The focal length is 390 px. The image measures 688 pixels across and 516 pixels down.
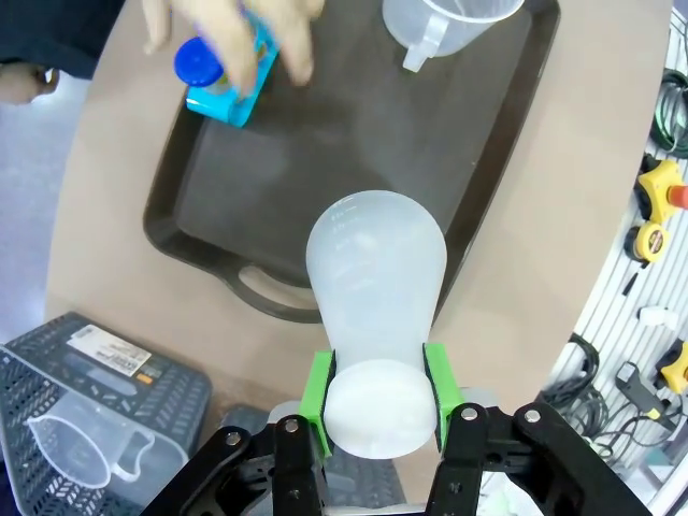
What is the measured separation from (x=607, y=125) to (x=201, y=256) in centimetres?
45.0

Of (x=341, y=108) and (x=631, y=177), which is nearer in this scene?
(x=341, y=108)

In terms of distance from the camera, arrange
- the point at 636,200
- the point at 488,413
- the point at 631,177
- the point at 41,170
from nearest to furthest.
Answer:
the point at 488,413
the point at 631,177
the point at 636,200
the point at 41,170

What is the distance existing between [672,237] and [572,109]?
1.312ft

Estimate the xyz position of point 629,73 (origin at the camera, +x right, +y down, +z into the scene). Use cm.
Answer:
(33.1, -22.3, 33.0)

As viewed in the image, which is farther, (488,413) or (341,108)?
(341,108)

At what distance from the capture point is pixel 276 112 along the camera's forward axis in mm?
329

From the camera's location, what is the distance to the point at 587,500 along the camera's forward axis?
6.5cm

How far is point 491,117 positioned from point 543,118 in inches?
2.48

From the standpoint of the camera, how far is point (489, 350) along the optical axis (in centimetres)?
40.4

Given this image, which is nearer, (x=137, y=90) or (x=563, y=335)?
(x=137, y=90)

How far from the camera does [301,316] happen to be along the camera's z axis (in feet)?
1.136

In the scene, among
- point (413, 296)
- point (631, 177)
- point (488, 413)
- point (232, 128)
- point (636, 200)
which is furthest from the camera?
point (636, 200)

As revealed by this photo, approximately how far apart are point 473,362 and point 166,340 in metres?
0.336

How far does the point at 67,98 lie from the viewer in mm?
1115

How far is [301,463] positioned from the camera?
0.093 m

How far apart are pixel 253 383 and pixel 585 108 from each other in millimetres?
469

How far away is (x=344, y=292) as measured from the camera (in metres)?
0.166

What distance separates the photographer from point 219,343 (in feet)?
1.273

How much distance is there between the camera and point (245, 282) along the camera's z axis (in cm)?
36.9

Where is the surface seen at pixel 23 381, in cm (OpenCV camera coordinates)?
(-35.3, 12.8, 30.6)

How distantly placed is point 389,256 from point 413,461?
364mm

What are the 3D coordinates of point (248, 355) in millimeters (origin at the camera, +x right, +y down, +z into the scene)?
(-102, 95, 392)
